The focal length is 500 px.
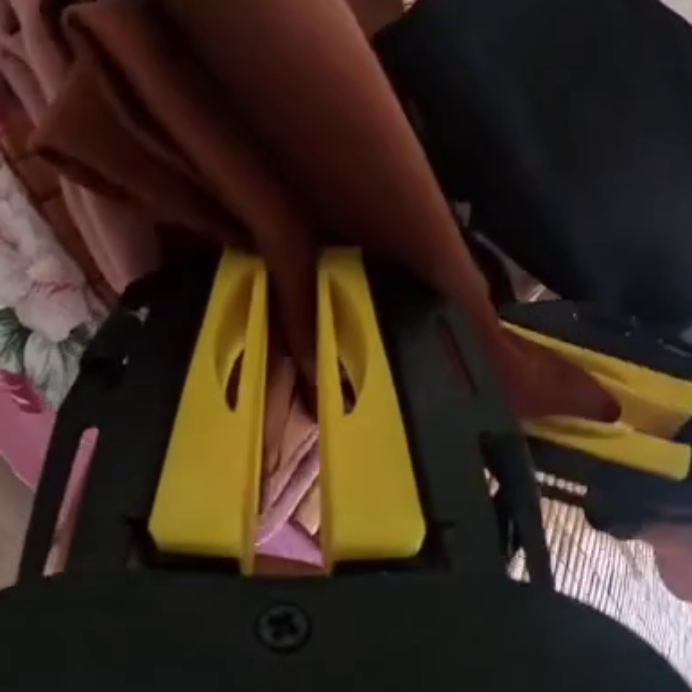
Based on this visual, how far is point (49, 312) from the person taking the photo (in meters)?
0.229

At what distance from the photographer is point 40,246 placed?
0.220 meters

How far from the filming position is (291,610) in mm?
56

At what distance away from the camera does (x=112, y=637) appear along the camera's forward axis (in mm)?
50

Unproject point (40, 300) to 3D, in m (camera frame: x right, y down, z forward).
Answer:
(-0.155, -0.017, 0.227)

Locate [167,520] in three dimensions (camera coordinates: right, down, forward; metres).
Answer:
(-0.024, 0.025, 0.067)

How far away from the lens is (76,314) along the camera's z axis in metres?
0.232

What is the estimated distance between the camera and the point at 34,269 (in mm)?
222

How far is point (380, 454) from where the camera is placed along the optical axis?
7.8 centimetres

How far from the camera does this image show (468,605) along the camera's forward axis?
57mm

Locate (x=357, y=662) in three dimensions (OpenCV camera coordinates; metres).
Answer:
(0.002, 0.036, 0.052)

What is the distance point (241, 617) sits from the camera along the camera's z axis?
0.054m
